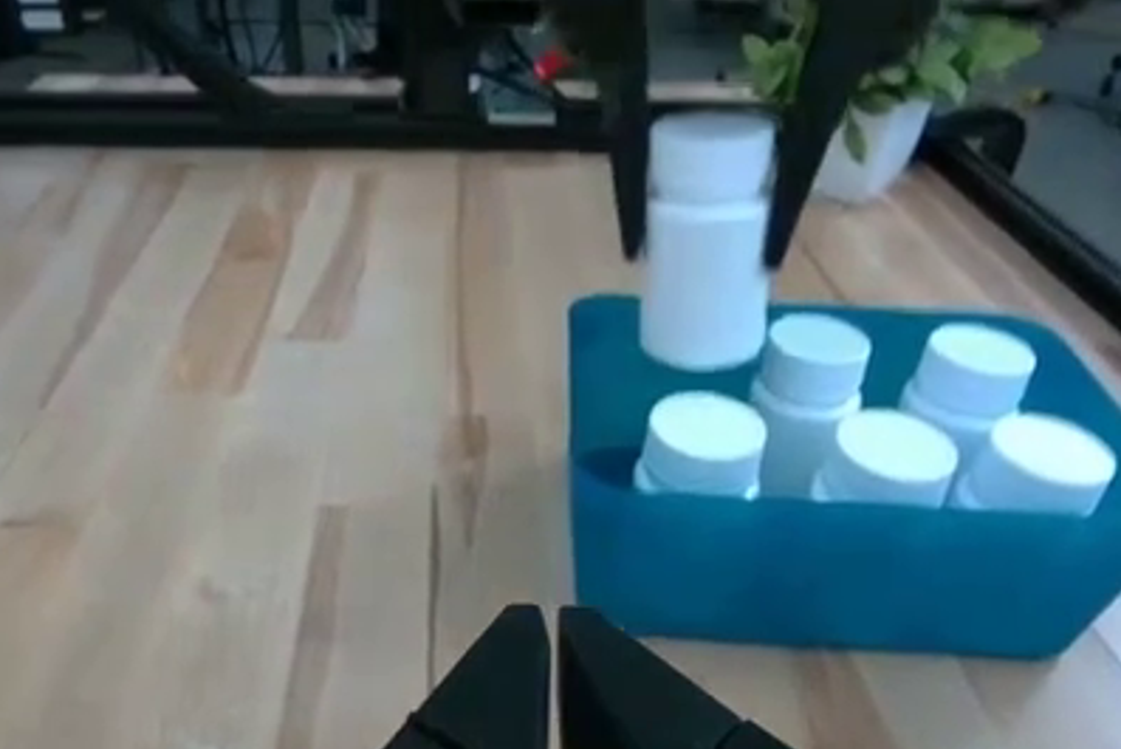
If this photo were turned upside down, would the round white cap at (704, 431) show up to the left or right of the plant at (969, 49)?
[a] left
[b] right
b
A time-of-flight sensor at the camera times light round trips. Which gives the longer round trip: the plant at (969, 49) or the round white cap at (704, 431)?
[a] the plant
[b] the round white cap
a
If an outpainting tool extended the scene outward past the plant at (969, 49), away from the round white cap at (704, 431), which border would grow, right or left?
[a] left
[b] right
b
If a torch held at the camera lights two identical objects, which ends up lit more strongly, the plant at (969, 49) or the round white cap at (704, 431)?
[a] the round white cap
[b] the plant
a
